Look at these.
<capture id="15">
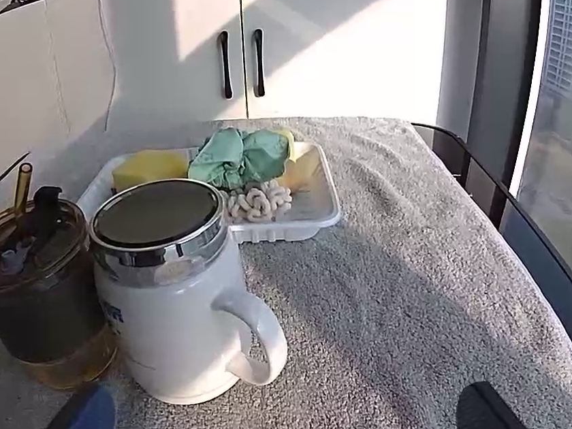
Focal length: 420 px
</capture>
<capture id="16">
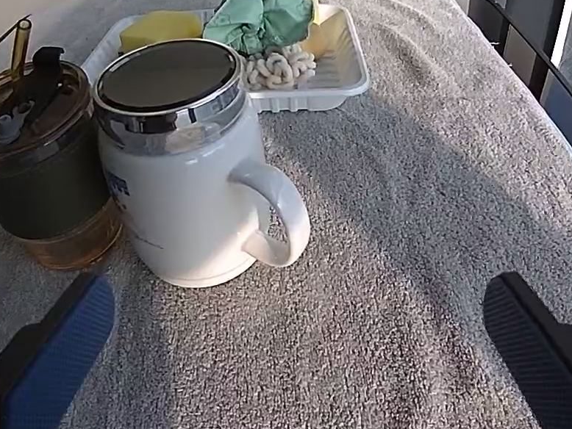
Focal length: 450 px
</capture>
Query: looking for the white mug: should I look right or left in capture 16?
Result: left
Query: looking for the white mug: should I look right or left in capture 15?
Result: left
